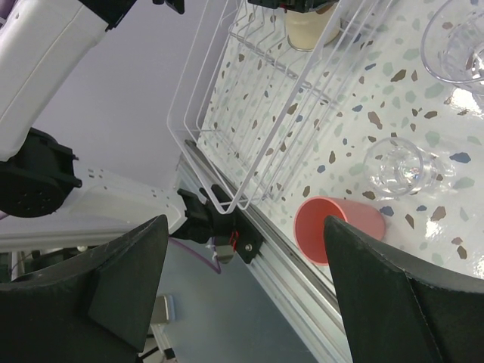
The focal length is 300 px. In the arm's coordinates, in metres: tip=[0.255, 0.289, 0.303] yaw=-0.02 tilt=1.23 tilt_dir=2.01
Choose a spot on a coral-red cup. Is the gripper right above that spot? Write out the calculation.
Coral-red cup: at (361, 215)
Going straight down, the gripper lands at: (448, 222)
Error right in the image ≈ -0.066 m
Error up in the image ≈ 0.008 m
Image right, in the arm's axes = (cos(yaw), sin(yaw)) = (cos(-0.02), sin(-0.02)) = (1.000, -0.020)
Image up, in the arm's axes = (-sin(yaw), cos(yaw)) = (0.020, 1.000)
Move = error right × image right + error up × image up = -0.066 × (1.000, -0.020) + 0.008 × (0.020, 1.000) = (-0.066, 0.009) m
Target = tip + move = (0.255, 0.289) + (-0.066, 0.009) = (0.189, 0.298) m
Length of the move = √((-0.066)² + 0.009²) = 0.067 m
Lined up (within 0.02 m)? 0.067 ≥ 0.02, so no
